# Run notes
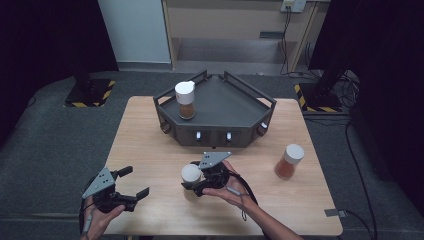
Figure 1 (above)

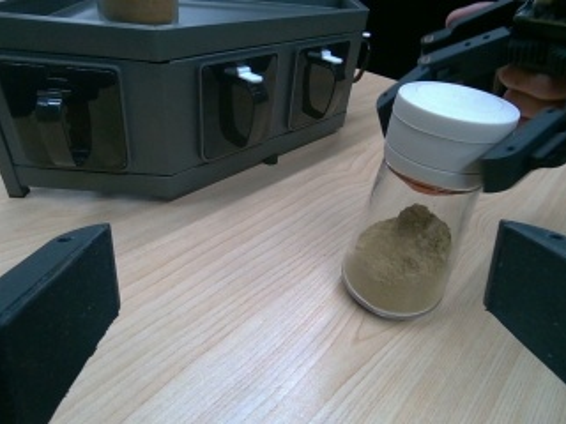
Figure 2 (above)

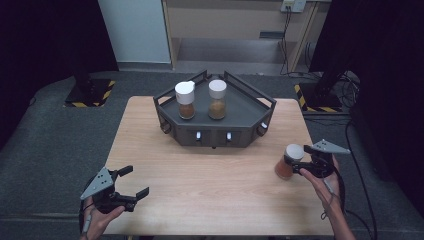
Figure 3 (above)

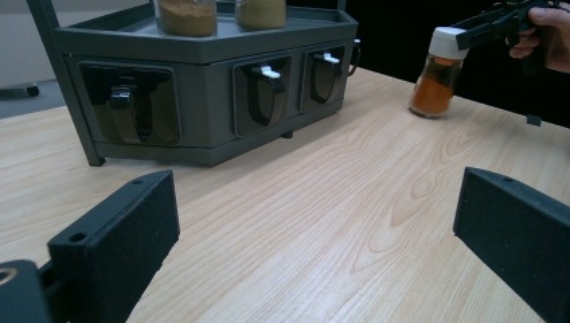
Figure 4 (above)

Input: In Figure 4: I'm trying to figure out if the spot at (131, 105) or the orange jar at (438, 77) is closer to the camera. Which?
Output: The spot at (131, 105).
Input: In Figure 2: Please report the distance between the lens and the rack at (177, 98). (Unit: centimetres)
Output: Roughly 27.8cm.
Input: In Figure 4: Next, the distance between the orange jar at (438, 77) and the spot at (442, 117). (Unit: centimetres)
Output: Roughly 8.1cm.
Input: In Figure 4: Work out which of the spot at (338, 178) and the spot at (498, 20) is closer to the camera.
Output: The spot at (338, 178).
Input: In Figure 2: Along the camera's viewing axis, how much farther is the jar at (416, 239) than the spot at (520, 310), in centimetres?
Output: Roughly 11.8cm.
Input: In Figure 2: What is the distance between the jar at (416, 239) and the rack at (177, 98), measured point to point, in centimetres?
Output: Roughly 19.1cm.
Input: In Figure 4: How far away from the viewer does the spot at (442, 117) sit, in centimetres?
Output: Roughly 51.2cm.
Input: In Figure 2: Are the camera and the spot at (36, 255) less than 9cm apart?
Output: Yep.
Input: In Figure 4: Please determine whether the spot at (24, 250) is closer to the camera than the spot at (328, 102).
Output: Yep.
